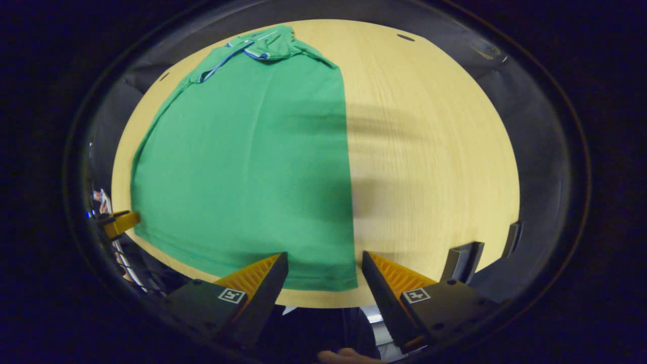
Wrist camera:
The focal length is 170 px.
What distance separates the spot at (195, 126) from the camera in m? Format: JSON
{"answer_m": 0.148}
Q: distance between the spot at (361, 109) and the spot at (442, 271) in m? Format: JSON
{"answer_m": 0.229}
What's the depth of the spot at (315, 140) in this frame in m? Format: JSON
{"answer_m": 0.146}
